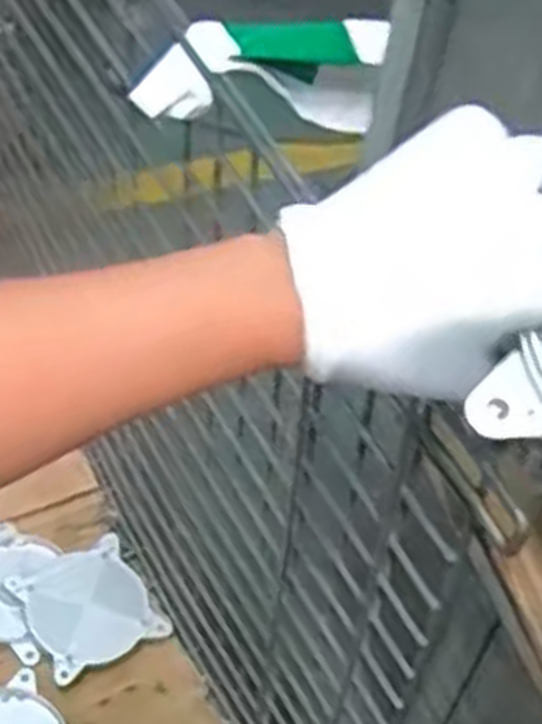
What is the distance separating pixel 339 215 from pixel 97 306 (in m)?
0.105

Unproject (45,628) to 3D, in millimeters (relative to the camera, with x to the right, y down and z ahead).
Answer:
(-250, 295, 1169)

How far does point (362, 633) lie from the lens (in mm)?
708

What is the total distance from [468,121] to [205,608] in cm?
77.6

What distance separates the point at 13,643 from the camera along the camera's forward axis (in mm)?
1168

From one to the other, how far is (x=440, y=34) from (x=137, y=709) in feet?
2.663

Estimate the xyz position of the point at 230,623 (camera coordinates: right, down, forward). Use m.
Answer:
(-0.041, 0.262, 1.063)

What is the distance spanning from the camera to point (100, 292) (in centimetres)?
41.2

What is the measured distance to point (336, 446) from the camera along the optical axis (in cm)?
66.0

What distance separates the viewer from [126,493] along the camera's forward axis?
1234 mm

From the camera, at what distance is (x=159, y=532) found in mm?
1190

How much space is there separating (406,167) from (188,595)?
816 millimetres

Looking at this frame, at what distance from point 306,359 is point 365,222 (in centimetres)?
5.8

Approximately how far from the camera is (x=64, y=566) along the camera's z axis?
1217 millimetres

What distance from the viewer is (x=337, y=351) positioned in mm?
435

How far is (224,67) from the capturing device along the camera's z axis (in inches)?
26.07

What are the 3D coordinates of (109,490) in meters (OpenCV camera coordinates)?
(-0.198, 0.158, 1.313)
